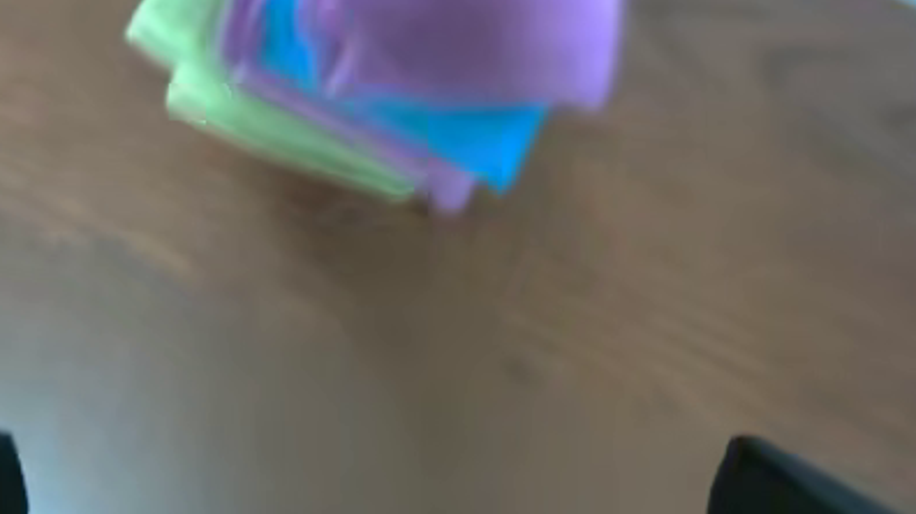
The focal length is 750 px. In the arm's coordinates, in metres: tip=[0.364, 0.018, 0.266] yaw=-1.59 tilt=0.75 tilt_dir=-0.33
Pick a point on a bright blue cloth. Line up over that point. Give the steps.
Bright blue cloth: at (479, 137)
Going straight down, the gripper lands at: (194, 417)
Error right in the picture ≈ 0.118 m
Error up in the picture ≈ 0.126 m
Picture right, in the arm's axes = (cos(yaw), sin(yaw)) = (cos(-1.59), sin(-1.59)) = (-0.019, -1.000)
Picture up, in the arm's axes = (-sin(yaw), cos(yaw)) = (1.000, -0.019)
Move = error right × picture right + error up × picture up = 0.118 × (-0.019, -1.000) + 0.126 × (1.000, -0.019) = (0.124, -0.120) m
Target = tip + move = (0.364, 0.018) + (0.124, -0.120) = (0.488, -0.102) m
Length of the move = √(0.124² + (-0.120)²) = 0.173 m
Lined up before the move (within 0.02 m)? 0.173 ≥ 0.02, so no
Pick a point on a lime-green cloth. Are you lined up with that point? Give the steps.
Lime-green cloth: at (176, 19)
Going straight down, the gripper lands at: (194, 417)
Error right in the picture ≈ -0.022 m
Error up in the picture ≈ 0.180 m
Picture right, in the arm's axes = (cos(yaw), sin(yaw)) = (cos(-1.59), sin(-1.59)) = (-0.019, -1.000)
Picture up, in the arm's axes = (-sin(yaw), cos(yaw)) = (1.000, -0.019)
Move = error right × picture right + error up × picture up = -0.022 × (-0.019, -1.000) + 0.180 × (1.000, -0.019) = (0.180, 0.019) m
Target = tip + move = (0.364, 0.018) + (0.180, 0.019) = (0.544, 0.037) m
Length of the move = √(0.180² + 0.019²) = 0.181 m
Lined up (within 0.02 m)? 0.181 ≥ 0.02, so no
